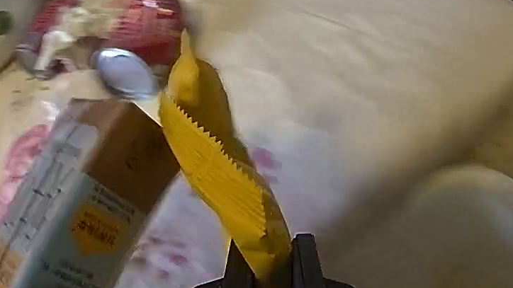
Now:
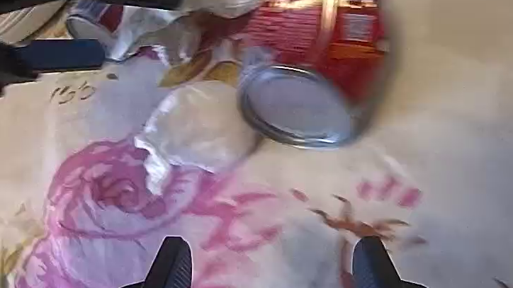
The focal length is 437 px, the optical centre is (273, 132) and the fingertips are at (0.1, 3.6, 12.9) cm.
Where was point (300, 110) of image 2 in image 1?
[129, 77]
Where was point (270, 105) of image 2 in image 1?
[114, 77]
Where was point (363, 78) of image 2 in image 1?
[161, 53]
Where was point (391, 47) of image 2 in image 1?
[191, 35]
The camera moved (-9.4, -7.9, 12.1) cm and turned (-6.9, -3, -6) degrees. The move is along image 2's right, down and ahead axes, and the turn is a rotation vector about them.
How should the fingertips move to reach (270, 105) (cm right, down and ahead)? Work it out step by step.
Same point in image 1: (114, 77)
Lens distortion: too large to triangulate
Estimated depth ≈ 18.7 cm
Right of the camera = (x − centre x) × depth / focal length = (270 − 273) × 18.7 / 437 = -0.1 cm
Down from the camera = (y − centre y) × depth / focal length = (105 − 132) × 18.7 / 437 = -1.2 cm
Offset = (right, down, depth) − fingertips = (-0.1, -1.2, 18.7) − (0.1, 3.6, 12.9) = (-0.2, -4.8, 5.8) cm
Between the fingers? no
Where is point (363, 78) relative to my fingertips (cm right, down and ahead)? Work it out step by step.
Same point in image 1: (161, 53)
Lens distortion: small
Corrected for the turn = (161, 53) rotated by (6.9, 3, 6) degrees = (194, -12)
Shift in x = 194 − 363 = -169 px
Pixels from centre = 194 − 273 = -79 px
Depth = (focal length × move right − pixels from centre × move ahead) / shift = (437 × (-9.4) − (-79) × 12.1) / (-169) = (-4107.8 − (-955.9)) / (-169) = -3151.9 / (-169) = 18.7 cm
Right of the camera = (x − centre x) × depth / focal length = (363 − 273) × 18.7 / 437 = 3.9 cm
Down from the camera = (y − centre y) × depth / focal length = (78 − 132) × 18.7 / 437 = -2.3 cm
Offset = (right, down, depth) − fingertips = (3.9, -2.3, 18.7) − (0.1, 3.6, 12.9) = (3.8, -5.9, 5.8) cm
Between the fingers? no
